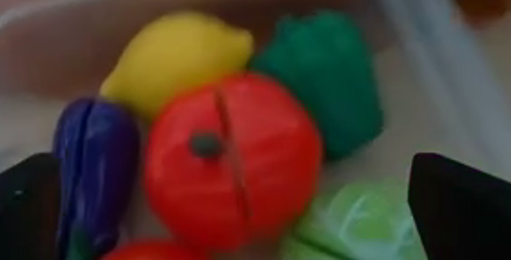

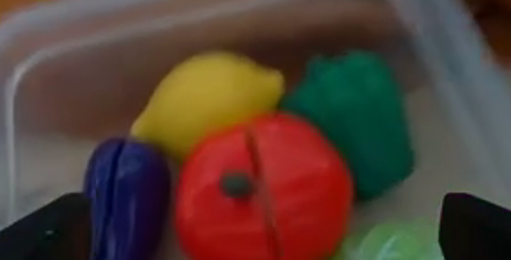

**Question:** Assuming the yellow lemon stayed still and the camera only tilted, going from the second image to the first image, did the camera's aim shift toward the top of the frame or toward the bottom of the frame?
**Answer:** Toward the bottom of the frame

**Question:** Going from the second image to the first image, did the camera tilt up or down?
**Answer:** Down

